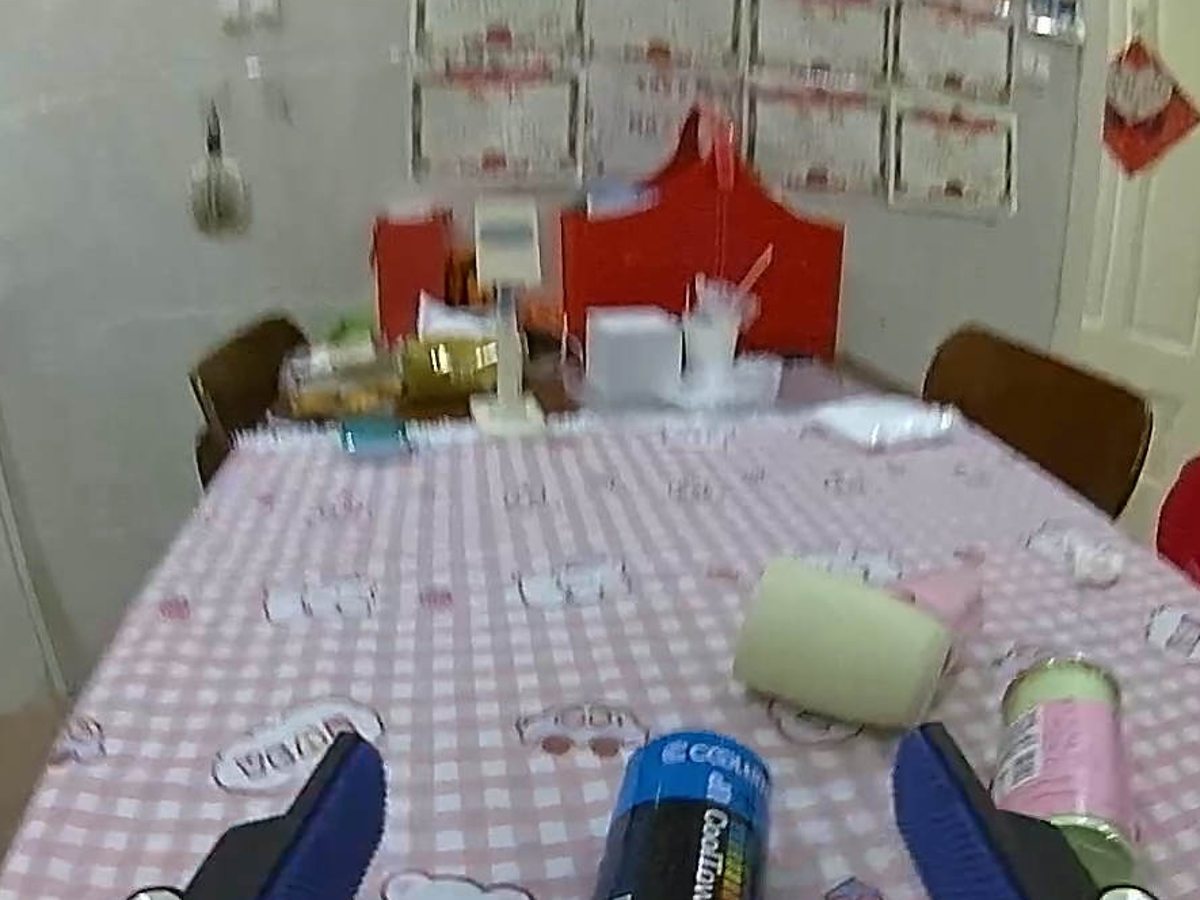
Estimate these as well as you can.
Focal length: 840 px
Turn this picture upside down. Is the pink canister at [1055, 770] then on the right or left of the large pale green cup at [838, 662]?
Left.
If this photo were rotated 180 degrees, which side would the pink canister at [1055, 770] be on, left or right?
Left.
